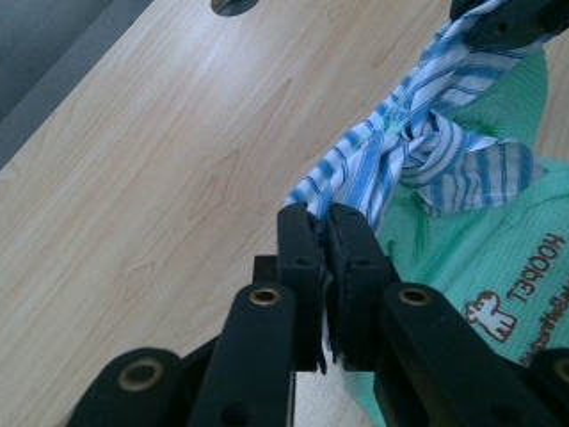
Input: the depth at the spot at (75,148) (m)? Reply in plain English.
Output: 0.321 m from the camera.
Input: Find the distance between the green pouch at pixel (557,232) and the spot at (11,342). Answer in m. Reply in plain English.
Output: Estimated: 0.349 m.
Input: distance the spot at (192,233) and the spot at (464,225)
Answer in m. Reply in plain English.
Output: roughly 0.169 m
Input: What's the camera depth reading for the spot at (192,233) (m)? Reply in plain English.
Output: I'd estimate 0.264 m.
